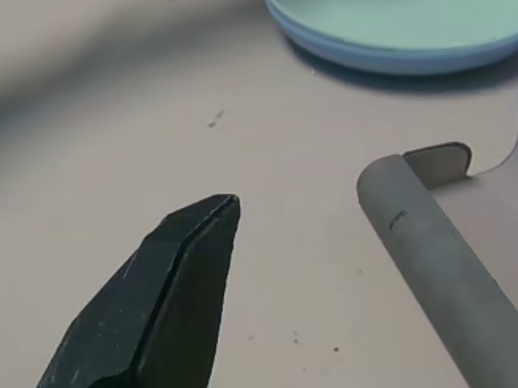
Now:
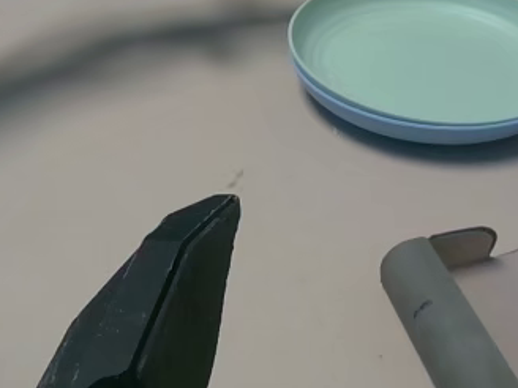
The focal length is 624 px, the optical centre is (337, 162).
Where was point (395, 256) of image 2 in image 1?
[370, 175]
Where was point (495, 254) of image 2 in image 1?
[471, 173]
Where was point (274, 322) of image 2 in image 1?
[253, 244]
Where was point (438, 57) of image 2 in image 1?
out of view
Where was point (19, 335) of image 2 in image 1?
[4, 268]
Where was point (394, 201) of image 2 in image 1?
[371, 130]
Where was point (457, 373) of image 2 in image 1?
[431, 274]
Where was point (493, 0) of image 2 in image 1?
out of view
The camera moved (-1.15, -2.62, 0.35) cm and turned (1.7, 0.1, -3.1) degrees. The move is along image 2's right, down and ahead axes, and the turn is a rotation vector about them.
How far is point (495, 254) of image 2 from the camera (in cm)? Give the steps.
Same point in image 1: (471, 173)
Lens distortion: small
Corrected for the turn = (471, 173) rotated by (-1.7, -0.1, 3.1) degrees = (469, 199)
Disparity in y = 199 - 254 = -55 px
Pixels from centre = 199 - 162 = 37 px
Depth = (focal length * move down - pixels from centre * move ahead) / disparity = (624 * (-2.62) - 37 * 0.35) / (-55) = (-1634.88 - 12.95) / (-55) = -1647.83 / (-55) = 30.0 cm
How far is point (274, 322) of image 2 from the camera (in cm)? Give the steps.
Same point in image 1: (253, 244)
Lens distortion: small
Corrected for the turn = (253, 244) rotated by (-1.7, -0.1, 3.1) degrees = (247, 258)
Disparity in y = 258 - 322 = -64 px
Pixels from centre = 258 - 162 = 96 px
Depth = (focal length * move down - pixels from centre * move ahead) / disparity = (624 * (-2.62) - 96 * 0.35) / (-64) = (-1634.88 - 33.6) / (-64) = -1668.48 / (-64) = 26.1 cm
